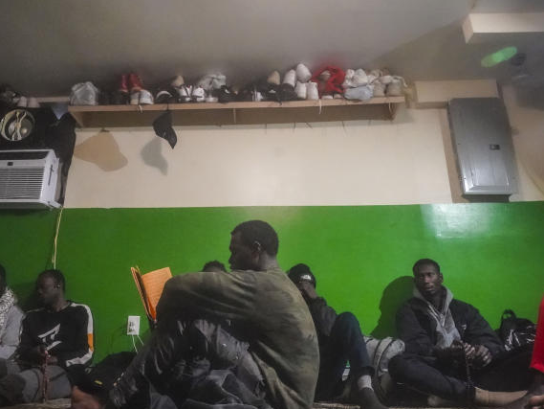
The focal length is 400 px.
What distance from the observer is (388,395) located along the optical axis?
2567mm

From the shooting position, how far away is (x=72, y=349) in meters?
2.83

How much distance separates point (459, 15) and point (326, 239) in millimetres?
2059

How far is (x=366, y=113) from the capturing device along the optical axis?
3984 millimetres

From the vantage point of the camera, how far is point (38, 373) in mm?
2445

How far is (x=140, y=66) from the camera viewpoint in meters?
3.62

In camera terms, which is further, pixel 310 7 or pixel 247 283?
pixel 310 7

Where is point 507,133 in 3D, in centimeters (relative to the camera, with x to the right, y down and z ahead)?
(214, -66, 389)

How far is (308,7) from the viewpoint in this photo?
3.05 m

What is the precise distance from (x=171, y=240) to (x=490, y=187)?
2818 mm

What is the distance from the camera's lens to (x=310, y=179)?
3.75 m

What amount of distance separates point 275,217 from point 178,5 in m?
1.89

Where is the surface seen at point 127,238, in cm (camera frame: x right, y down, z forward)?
(-130, 30, 346)

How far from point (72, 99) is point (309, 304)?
2.84 meters

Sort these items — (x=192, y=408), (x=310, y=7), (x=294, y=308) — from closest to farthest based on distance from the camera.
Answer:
1. (x=192, y=408)
2. (x=294, y=308)
3. (x=310, y=7)

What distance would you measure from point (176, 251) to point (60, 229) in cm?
110

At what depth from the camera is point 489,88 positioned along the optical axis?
4019 mm

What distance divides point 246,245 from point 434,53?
2886 millimetres

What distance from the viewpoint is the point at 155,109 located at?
3630 mm

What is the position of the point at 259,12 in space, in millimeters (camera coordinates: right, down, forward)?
(-109, -1485, 3069)

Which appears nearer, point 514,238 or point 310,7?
point 310,7

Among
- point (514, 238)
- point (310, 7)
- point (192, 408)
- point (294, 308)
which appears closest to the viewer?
point (192, 408)
